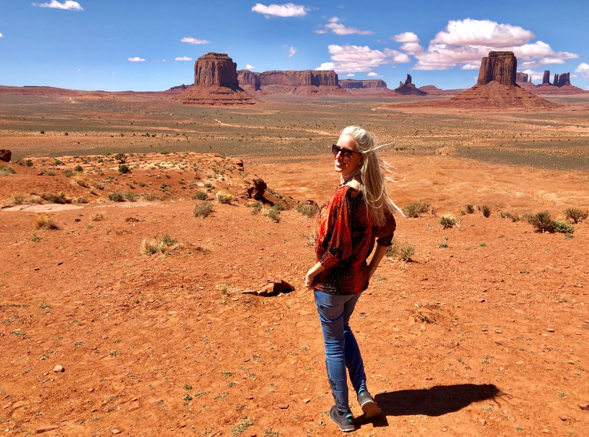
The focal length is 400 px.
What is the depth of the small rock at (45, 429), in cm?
313.3
